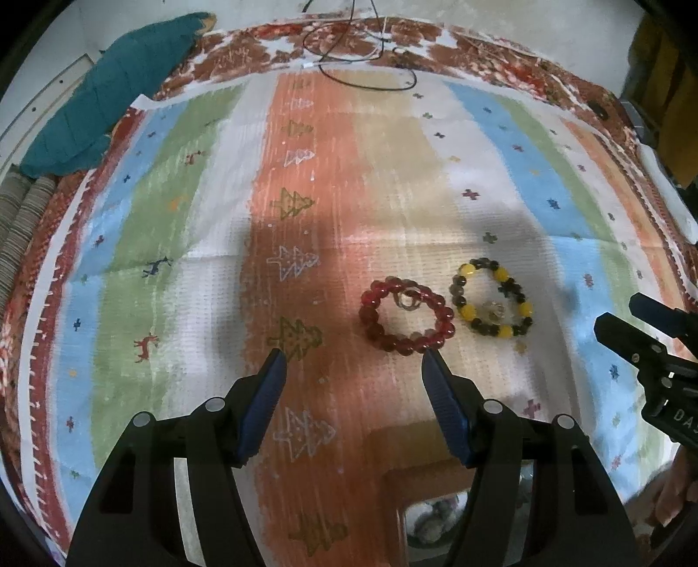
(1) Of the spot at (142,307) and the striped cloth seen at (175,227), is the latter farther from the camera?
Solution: yes
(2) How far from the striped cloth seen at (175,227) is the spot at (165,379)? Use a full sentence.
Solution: In the real scene, the spot at (165,379) and the striped cloth seen at (175,227) are separated by 0.153 meters, point to point.
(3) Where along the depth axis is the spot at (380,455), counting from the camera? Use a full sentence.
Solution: Looking through the camera, the spot at (380,455) is about 0.162 meters away.
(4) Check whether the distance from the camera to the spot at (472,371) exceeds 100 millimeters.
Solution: yes
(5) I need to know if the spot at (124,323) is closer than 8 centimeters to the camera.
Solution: no
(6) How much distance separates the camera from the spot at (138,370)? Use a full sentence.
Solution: The spot at (138,370) lies at roughly 0.169 meters from the camera.
